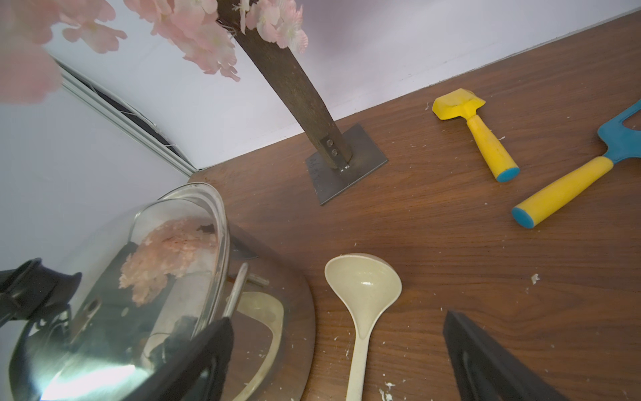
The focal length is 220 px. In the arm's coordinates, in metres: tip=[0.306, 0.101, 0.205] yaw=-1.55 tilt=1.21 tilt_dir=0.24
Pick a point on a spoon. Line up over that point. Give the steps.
Spoon: at (364, 288)
Where the gripper would land: (428, 372)
Error right in the picture ≈ -0.049 m
Error up in the picture ≈ 0.079 m
Picture right, in the arm's axes = (cos(yaw), sin(yaw)) = (cos(-1.55), sin(-1.55)) = (0.021, -1.000)
Picture up, in the arm's axes = (-sin(yaw), cos(yaw)) = (1.000, 0.021)
Move = error right × picture right + error up × picture up = -0.049 × (0.021, -1.000) + 0.079 × (1.000, 0.021) = (0.078, 0.051) m
New position = tip + move = (0.306, 0.101) + (0.078, 0.051) = (0.384, 0.152) m
Length of the move = √(0.078² + 0.051²) = 0.093 m
Lined up already (within 0.02 m)? 0.093 ≥ 0.02, so no
